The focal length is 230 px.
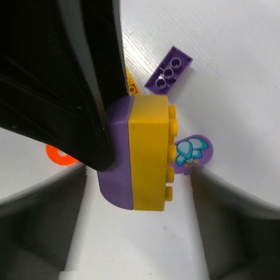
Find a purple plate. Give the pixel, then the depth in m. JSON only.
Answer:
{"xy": [169, 70], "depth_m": 0.292}

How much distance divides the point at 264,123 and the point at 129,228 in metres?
0.230

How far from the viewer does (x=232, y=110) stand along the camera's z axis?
0.298 metres

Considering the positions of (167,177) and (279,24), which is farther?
(279,24)

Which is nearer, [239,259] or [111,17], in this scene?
[239,259]

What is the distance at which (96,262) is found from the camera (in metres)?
0.086

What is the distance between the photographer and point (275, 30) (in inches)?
11.36

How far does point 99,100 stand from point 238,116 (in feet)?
0.812

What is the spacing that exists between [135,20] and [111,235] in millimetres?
303

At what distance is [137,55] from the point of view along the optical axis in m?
0.318

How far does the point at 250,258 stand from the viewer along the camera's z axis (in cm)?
3.0

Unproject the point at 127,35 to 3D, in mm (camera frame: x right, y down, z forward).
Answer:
(-17, -146, 320)

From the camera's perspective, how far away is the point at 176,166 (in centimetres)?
27.9

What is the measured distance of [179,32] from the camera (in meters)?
0.308

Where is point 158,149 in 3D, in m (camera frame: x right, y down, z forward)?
(0.009, 0.005, 0.114)

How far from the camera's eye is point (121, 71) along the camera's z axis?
0.415 ft

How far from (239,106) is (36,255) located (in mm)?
299

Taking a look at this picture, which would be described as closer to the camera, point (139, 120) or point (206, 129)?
point (139, 120)
